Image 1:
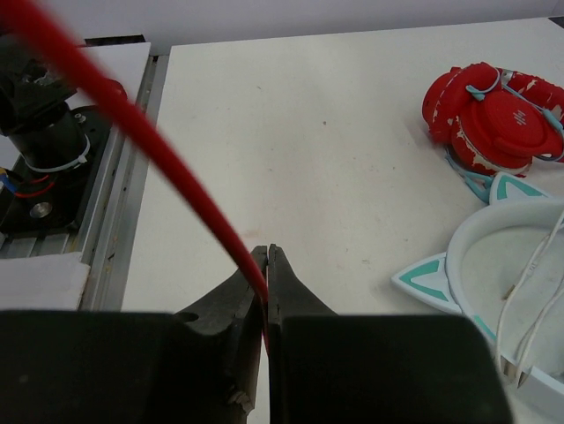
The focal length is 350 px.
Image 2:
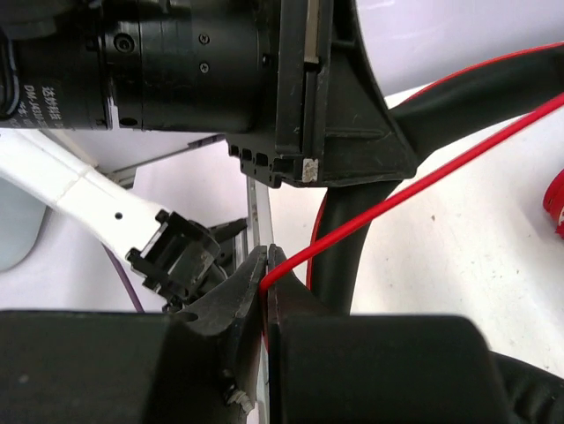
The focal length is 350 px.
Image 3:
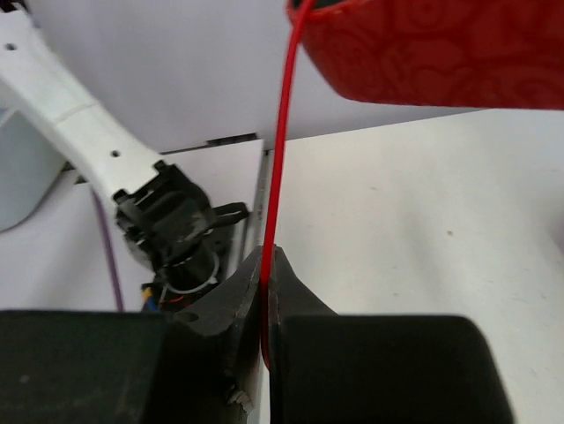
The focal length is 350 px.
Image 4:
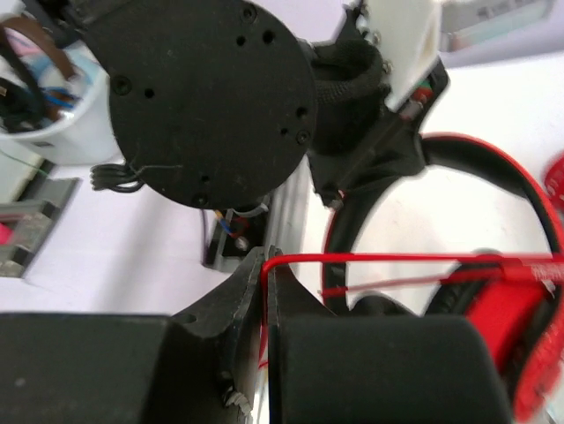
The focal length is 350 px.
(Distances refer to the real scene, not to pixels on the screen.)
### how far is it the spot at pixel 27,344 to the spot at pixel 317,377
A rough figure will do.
Looks like 28 millimetres.

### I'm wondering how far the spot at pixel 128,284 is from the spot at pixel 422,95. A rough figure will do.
roughly 541 millimetres

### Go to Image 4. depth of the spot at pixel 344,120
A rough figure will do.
Depth: 180 millimetres.

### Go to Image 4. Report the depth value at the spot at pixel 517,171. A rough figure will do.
Looks like 209 millimetres.

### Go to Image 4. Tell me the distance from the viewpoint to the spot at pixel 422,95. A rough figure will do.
167 millimetres, roughly.

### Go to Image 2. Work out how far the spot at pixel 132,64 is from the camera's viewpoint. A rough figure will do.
Its depth is about 114 millimetres.

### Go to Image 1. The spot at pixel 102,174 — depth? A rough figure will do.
378 millimetres.

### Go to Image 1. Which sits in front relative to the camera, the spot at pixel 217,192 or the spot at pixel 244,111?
the spot at pixel 217,192

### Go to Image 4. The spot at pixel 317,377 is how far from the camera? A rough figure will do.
Close to 32 millimetres.

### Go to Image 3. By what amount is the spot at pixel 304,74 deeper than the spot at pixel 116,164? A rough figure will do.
242 millimetres.

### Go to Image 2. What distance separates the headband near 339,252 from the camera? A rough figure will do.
I'd estimate 157 millimetres.

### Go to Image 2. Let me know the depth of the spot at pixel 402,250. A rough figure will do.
Depth: 418 millimetres.

